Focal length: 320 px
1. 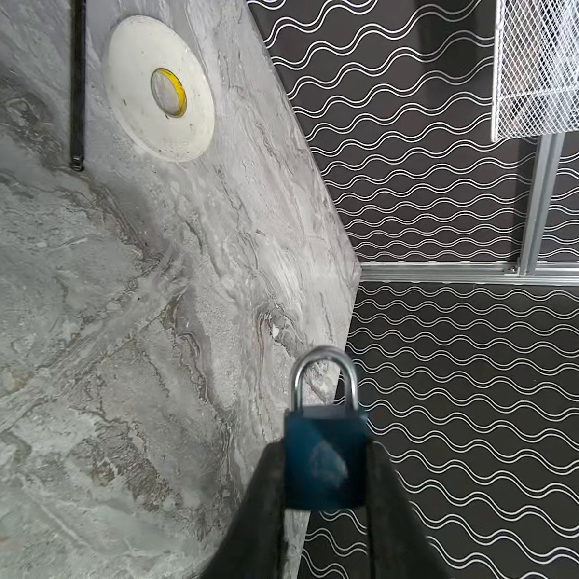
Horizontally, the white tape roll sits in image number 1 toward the left.
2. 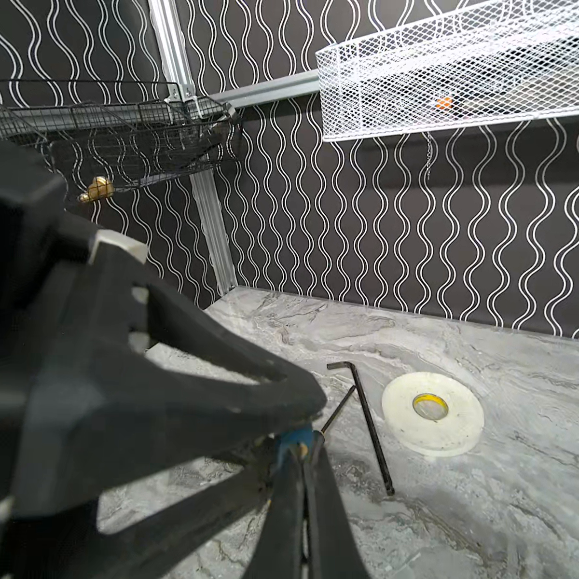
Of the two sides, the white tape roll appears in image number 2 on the right.
